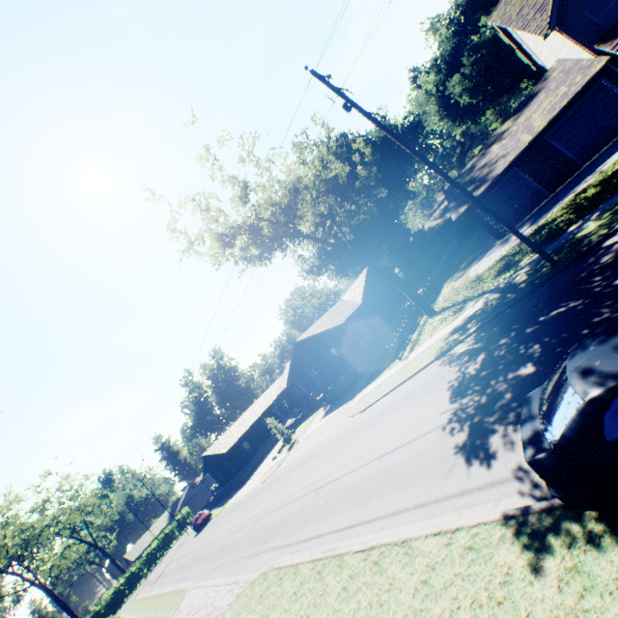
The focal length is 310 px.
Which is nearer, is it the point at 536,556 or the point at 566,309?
the point at 536,556

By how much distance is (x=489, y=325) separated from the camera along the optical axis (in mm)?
12352

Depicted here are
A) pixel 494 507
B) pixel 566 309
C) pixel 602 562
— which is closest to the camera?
pixel 602 562

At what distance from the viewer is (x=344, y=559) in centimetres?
814

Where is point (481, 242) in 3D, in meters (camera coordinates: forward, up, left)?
(29.03, 6.21, -16.19)

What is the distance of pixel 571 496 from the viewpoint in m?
3.93

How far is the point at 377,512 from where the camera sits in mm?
8789

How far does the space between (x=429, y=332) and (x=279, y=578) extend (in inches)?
577

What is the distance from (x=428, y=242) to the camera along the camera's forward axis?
5106 centimetres

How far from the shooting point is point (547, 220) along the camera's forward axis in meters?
16.2

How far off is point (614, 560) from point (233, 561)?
61.8ft

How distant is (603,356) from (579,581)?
272cm

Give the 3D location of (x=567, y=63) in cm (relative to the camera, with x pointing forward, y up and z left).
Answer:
(1967, 1565, -1644)

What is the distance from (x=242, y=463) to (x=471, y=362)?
41054 mm

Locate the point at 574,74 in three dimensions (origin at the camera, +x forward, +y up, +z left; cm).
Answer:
(1820, 1379, -1561)

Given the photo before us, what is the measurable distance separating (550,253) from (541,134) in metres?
12.2

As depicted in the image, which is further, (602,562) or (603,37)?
(603,37)

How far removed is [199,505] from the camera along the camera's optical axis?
7369 cm

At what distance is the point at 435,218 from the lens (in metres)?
55.8

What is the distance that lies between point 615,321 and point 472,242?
33.6 m

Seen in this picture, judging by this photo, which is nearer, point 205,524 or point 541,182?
point 541,182

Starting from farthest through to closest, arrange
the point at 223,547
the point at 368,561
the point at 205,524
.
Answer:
the point at 205,524 → the point at 223,547 → the point at 368,561

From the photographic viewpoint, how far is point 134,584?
53.8m
